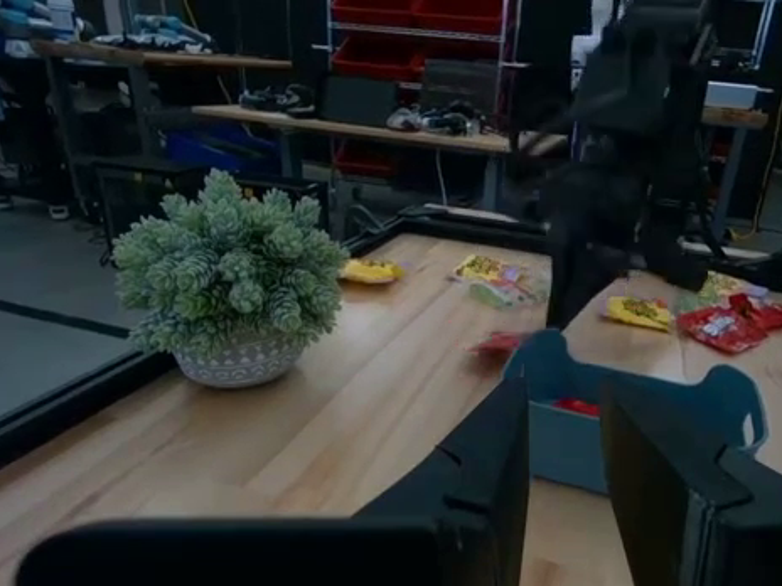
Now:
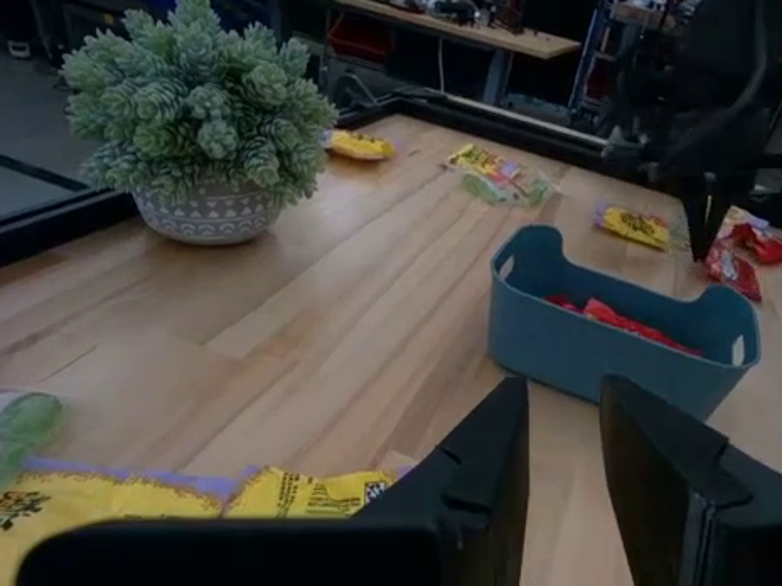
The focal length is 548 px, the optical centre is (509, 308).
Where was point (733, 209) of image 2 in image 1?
[731, 281]
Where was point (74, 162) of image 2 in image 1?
[108, 307]
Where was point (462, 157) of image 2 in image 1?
[467, 267]
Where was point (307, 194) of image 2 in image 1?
[327, 330]
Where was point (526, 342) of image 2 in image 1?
[544, 446]
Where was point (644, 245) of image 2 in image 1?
[649, 328]
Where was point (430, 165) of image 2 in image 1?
[438, 280]
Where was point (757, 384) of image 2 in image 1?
[774, 460]
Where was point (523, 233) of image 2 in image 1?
[528, 340]
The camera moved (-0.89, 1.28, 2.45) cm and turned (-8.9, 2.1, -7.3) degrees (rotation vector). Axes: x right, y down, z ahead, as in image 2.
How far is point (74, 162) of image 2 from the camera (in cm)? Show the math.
Same point in image 1: (108, 307)
Lens distortion: small
Corrected for the turn = (108, 307) rotated by (8.9, -2.1, 7.3) degrees = (77, 165)
Disparity in x = 77 - 74 = 3 px, too small to triangulate
Estimated depth ~ 219.3 cm
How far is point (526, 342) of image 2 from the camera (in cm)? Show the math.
Same point in image 1: (544, 446)
Lens distortion: small
Corrected for the turn = (544, 446) rotated by (8.9, -2.1, 7.3) degrees = (511, 360)
Disparity in y = 360 - 342 = 18 px
Pixels from centre = 360 - 308 = 52 px
Depth = (focal length * move down - pixels from centre * move ahead) / disparity = (548 * 1.28 - 52 * 2.45) / 18 = (701.44 - 127.4) / 18 = 574.04 / 18 = 31.9 cm
